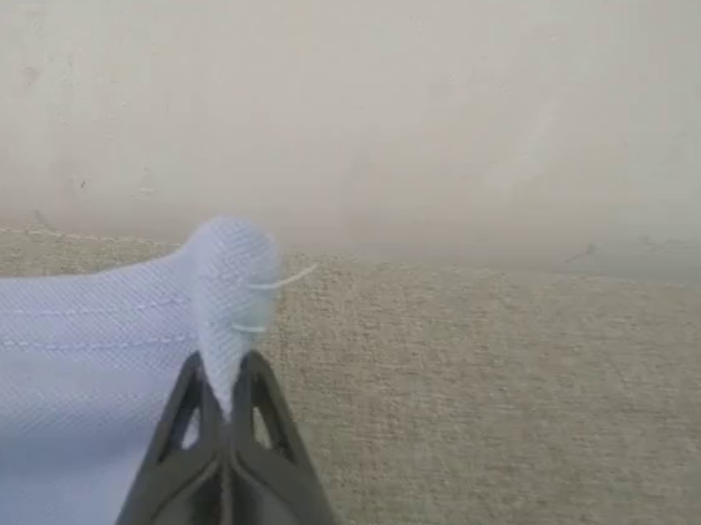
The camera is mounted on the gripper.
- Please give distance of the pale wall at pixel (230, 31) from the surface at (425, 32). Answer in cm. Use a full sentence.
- distance from the pale wall at pixel (230, 31) to the surface at (425, 32) is roughly 7.4 cm
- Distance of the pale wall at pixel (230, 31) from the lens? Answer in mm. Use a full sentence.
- The range from the camera to the pale wall at pixel (230, 31) is 238 mm.
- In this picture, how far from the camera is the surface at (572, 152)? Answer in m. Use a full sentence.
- Looking through the camera, the surface at (572, 152) is about 0.298 m away.
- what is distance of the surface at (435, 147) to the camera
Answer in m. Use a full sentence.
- The z-distance from the camera to the surface at (435, 147) is 0.289 m.
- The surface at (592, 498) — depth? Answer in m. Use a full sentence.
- The surface at (592, 498) has a depth from the camera of 0.192 m.
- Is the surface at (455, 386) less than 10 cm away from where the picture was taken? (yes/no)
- no
